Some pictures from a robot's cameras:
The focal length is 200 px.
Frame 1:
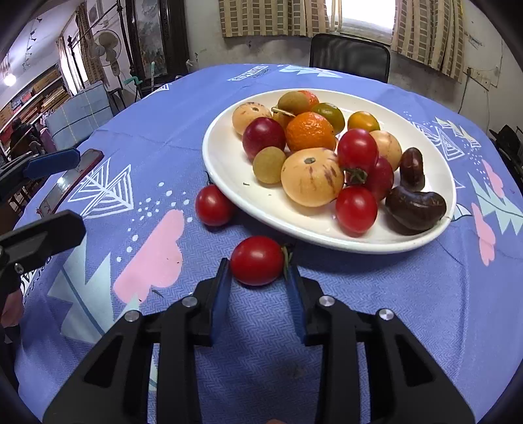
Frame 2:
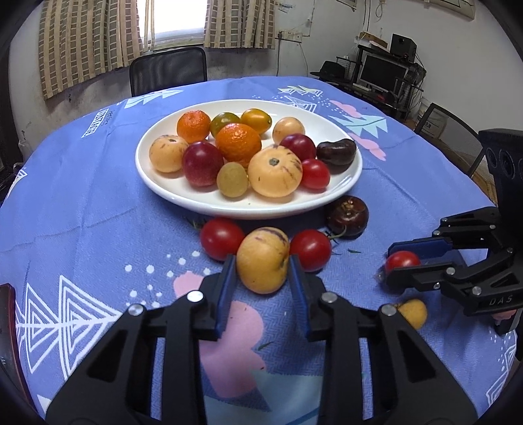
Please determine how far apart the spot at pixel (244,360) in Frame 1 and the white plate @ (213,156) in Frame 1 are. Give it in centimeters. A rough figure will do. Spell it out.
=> fifteen centimetres
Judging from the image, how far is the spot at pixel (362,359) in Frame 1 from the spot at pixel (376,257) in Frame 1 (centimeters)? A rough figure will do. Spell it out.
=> seven centimetres
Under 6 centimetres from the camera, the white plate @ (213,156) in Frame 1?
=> no
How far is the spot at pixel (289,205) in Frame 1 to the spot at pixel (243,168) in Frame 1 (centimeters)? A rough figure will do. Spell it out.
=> six centimetres
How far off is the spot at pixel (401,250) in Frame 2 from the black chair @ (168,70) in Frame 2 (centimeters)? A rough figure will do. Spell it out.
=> one hundred seventeen centimetres
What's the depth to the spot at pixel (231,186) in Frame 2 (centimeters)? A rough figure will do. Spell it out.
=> sixteen centimetres
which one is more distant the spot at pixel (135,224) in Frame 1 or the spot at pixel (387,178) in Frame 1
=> the spot at pixel (135,224) in Frame 1
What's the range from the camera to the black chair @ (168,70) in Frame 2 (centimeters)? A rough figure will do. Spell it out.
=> eighty centimetres
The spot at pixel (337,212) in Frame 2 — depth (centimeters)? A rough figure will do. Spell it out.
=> sixteen centimetres
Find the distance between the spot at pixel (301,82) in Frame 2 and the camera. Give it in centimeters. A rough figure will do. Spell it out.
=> fifty-three centimetres
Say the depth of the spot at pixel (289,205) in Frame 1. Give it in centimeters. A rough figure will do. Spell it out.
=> fifteen centimetres
